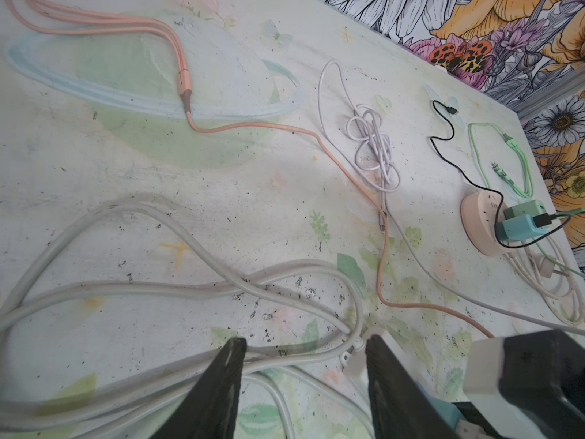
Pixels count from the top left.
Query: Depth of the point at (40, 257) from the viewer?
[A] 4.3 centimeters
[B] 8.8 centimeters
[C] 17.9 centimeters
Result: [C]
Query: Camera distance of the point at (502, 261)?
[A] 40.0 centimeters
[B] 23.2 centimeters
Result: [A]
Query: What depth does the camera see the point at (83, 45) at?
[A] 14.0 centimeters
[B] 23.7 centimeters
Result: [B]
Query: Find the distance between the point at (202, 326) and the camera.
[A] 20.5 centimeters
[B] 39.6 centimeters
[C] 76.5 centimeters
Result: [A]
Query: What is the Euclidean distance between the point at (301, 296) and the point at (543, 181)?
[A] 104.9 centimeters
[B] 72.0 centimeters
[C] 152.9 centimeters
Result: [B]
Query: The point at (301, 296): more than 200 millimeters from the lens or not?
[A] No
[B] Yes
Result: [B]
